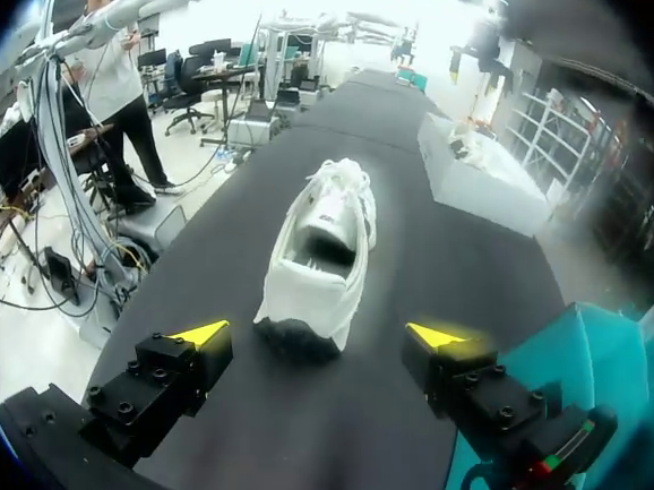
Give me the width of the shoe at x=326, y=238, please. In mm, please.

About 78mm.

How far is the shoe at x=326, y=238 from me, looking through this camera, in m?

About 0.232m.

